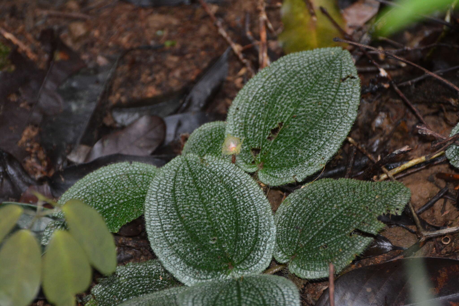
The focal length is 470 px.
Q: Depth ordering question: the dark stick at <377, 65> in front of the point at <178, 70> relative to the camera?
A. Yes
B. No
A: A
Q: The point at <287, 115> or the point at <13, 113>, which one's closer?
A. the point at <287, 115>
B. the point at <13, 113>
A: A
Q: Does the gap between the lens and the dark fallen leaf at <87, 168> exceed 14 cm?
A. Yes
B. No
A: A
